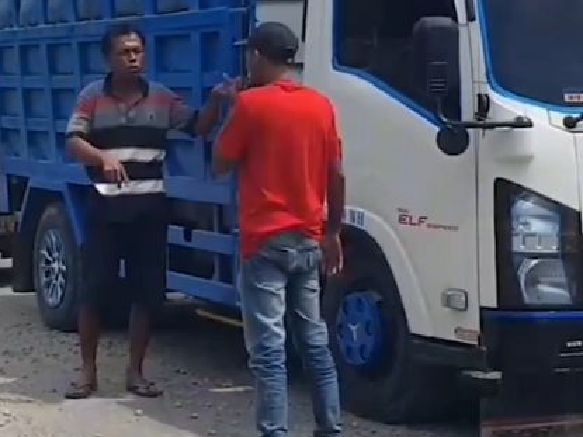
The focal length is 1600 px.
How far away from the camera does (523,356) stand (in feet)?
21.8

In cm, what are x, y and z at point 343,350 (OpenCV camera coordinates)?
(25, 62, 762)

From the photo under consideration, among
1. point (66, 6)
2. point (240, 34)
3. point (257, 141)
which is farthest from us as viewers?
point (66, 6)

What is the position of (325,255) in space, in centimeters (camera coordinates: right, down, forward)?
(14, 16, 687)

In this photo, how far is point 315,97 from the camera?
21.9 ft

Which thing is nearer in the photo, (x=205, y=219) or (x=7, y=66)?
(x=205, y=219)

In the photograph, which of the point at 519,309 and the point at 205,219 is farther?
the point at 205,219

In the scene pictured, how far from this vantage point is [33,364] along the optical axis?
9380mm

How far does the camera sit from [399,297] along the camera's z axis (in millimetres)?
7165

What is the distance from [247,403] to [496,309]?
2018 millimetres

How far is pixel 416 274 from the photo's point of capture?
703 centimetres

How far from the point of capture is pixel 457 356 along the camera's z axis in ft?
22.4

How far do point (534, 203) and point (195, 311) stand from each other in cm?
450

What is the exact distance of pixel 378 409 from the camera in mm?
7460

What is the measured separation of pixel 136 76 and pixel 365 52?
130 cm

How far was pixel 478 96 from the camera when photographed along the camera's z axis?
21.8ft

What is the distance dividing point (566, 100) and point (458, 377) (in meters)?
1.26

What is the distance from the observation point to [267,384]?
21.8ft

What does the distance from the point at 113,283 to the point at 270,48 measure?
6.72 ft

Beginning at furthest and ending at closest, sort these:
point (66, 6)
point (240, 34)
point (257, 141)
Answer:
point (66, 6) → point (240, 34) → point (257, 141)

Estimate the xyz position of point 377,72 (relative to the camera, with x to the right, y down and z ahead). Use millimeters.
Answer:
(392, -668, 7338)

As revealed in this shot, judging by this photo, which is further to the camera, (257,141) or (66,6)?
(66,6)

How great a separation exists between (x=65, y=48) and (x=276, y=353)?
4107mm
